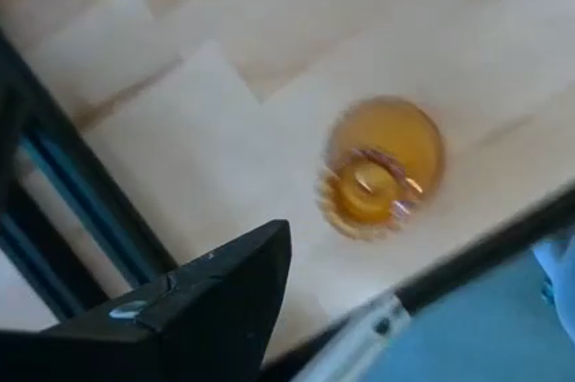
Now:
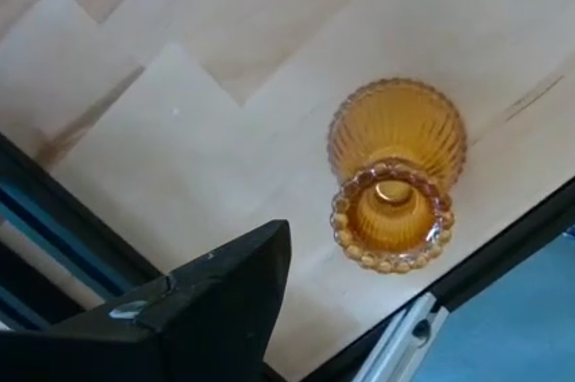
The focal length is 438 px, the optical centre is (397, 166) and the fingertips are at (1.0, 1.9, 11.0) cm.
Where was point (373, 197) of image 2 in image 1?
[356, 184]
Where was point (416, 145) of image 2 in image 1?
[399, 151]
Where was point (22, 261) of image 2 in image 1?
[43, 211]
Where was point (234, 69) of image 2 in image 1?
[259, 71]
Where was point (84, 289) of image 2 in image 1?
[92, 243]
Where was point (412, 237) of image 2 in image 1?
[380, 215]
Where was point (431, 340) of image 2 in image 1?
[390, 341]
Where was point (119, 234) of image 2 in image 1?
[130, 200]
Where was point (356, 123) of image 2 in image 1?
[351, 127]
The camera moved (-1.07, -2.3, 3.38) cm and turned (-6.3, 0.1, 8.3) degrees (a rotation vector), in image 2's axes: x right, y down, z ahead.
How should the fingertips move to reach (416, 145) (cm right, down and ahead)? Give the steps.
Same point in image 1: (399, 151)
Lens distortion: small
Corrected for the turn = (399, 151) rotated by (6.3, -0.1, -8.3) degrees = (393, 102)
Shift in y = 102 - 145 = -43 px
Pixels from centre = 102 - 166 = -64 px
Depth = (focal length × move down - pixels from centre × move ahead) / shift = (438 × (-2.3) - (-64) × 3.38) / (-43) = (-1007.4 - (-216.32)) / (-43) = -791.08 / (-43) = 18.4 cm
Right of the camera = (x - centre x) × depth / focal length = (416 - 397) × 18.4 / 438 = 0.8 cm
Down from the camera = (y - centre y) × depth / focal length = (145 - 166) × 18.4 / 438 = -0.9 cm
Offset = (right, down, depth) - fingertips = (0.8, -0.9, 18.4) - (1.0, 1.9, 11.0) = (-0.2, -2.8, 7.4) cm
Between the fingers? no
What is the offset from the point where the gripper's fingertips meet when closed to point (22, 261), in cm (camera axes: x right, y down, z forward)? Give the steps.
Same point in image 1: (43, 211)
Lens distortion: small
Corrected for the turn = (43, 211) rotated by (6.3, -0.1, -8.3) degrees = (52, 213)
Shift in y = 213 - 261 = -48 px
Pixels from centre = 213 - 166 = 47 px
Depth = (focal length × move down - pixels from centre × move ahead) / shift = (438 × (-2.3) - 47 × 3.38) / (-48) = (-1007.4 - 158.86) / (-48) = -1166.26 / (-48) = 24.3 cm
Right of the camera ≈ -21.1 cm
Down from the camera ≈ 5.4 cm
Offset = (right, down, depth) - fingertips = (-21.1, 5.4, 24.3) - (1.0, 1.9, 11.0) = (-22.1, 3.5, 13.3) cm
Between the fingers? no
